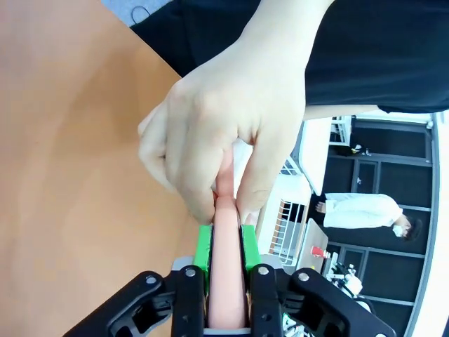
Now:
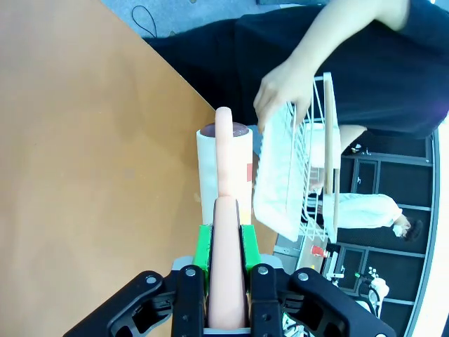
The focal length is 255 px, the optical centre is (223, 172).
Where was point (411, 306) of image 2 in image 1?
[411, 307]
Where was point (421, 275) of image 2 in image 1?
[421, 275]
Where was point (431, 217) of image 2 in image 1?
[431, 218]
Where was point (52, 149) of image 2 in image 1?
[52, 149]
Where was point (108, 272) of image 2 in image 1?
[108, 271]
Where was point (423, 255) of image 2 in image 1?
[423, 256]
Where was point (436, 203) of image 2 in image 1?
[436, 203]
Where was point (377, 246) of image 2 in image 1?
[377, 246]
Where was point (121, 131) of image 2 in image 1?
[121, 131]
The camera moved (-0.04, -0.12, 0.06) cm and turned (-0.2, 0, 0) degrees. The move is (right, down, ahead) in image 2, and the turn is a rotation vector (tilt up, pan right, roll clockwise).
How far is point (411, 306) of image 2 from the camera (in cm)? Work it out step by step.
Same point in image 1: (411, 307)
Lens distortion: too large to triangulate
Estimated depth ≈ 317.9 cm
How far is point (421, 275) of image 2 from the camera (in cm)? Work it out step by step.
Same point in image 1: (421, 275)
Lens distortion: too large to triangulate
Estimated depth ≈ 326.9 cm
